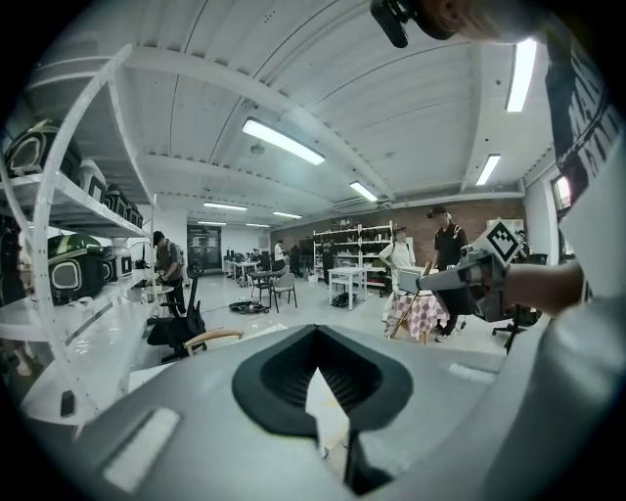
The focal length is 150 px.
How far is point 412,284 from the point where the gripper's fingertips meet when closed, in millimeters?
1665

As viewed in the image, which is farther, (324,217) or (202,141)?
(324,217)

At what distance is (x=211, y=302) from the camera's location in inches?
115.08

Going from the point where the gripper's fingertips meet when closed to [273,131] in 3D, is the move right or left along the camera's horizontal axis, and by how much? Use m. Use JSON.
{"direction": "left", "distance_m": 0.460}

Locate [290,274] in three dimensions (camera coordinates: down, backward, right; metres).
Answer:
(0.432, -2.804, -0.457)

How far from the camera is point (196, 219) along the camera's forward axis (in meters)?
4.469

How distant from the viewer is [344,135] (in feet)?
5.962

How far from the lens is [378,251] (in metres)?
4.111

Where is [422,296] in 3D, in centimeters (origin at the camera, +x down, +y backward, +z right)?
(44.4, -124.6, 105.8)

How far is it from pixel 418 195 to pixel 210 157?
5.047 m

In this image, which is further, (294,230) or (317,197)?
(294,230)

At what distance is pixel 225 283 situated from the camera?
4.802m

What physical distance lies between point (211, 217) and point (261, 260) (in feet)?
8.047

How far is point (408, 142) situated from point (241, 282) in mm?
5490

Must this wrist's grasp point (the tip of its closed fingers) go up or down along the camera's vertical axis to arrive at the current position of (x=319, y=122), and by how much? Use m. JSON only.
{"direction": "up", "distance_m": 1.695}

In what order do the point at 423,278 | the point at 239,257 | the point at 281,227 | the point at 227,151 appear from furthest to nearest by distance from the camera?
the point at 281,227
the point at 239,257
the point at 227,151
the point at 423,278

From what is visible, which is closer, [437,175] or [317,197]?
[437,175]

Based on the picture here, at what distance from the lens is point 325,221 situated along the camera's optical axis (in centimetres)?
526.9

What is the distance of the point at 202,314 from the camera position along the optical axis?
232.5cm

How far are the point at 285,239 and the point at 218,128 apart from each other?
4.587m

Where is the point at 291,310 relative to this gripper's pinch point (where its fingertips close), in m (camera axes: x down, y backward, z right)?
(1.106, -2.683, -0.458)

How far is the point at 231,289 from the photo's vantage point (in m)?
4.124

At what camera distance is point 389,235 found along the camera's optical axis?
3.830 metres

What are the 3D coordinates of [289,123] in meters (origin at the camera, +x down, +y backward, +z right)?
(-1.694, -1.580, -0.339)

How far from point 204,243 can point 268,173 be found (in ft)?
12.544

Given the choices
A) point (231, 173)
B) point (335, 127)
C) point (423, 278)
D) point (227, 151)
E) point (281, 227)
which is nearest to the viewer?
point (423, 278)

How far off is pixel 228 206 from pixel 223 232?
1.857 metres
